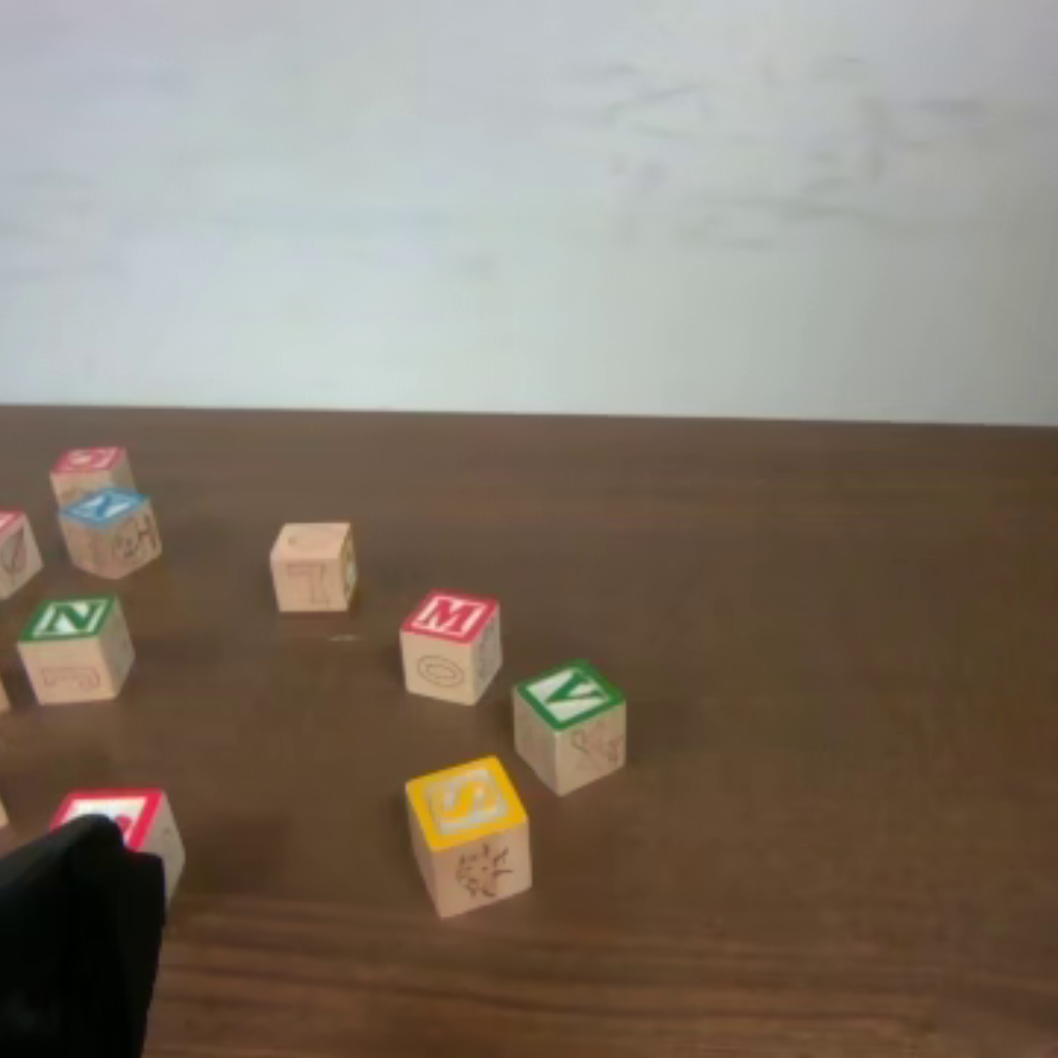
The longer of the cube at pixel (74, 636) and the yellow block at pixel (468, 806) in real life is the cube.
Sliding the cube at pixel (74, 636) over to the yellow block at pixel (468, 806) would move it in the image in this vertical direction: down.
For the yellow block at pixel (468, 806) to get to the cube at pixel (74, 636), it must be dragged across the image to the left.
